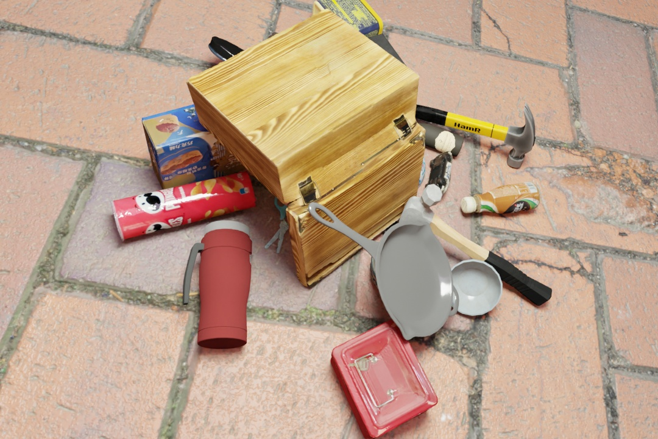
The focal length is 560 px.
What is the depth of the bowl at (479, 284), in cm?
103.7
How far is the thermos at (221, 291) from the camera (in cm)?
91.7
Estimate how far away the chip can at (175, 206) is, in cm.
98.0
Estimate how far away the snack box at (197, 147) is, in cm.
99.9
